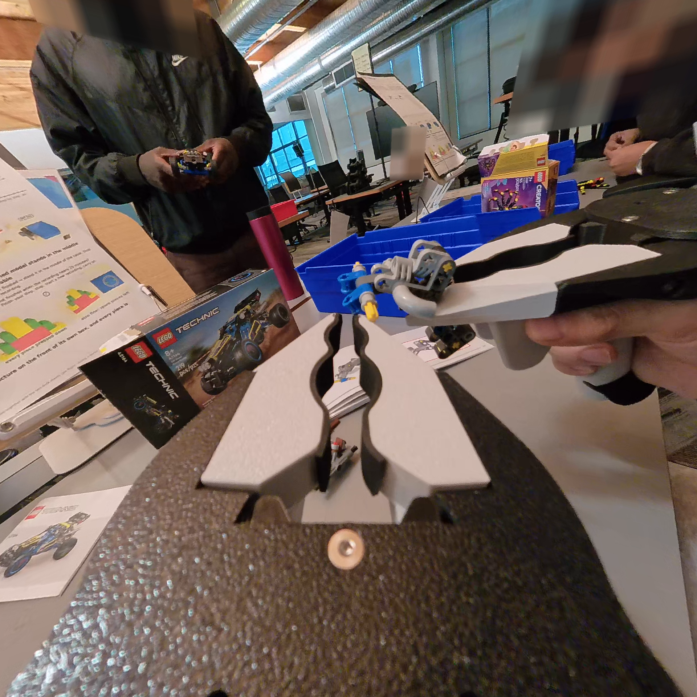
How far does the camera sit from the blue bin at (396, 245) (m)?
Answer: It's roughly 0.643 meters from the lens.
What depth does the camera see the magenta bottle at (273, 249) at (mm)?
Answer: That's 682 millimeters.
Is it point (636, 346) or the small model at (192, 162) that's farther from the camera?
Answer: The small model at (192, 162), by depth.
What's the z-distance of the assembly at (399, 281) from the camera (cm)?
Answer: I'd estimate 13.5 centimeters.
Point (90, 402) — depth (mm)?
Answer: Close to 545 millimeters.
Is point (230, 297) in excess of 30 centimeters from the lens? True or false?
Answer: true
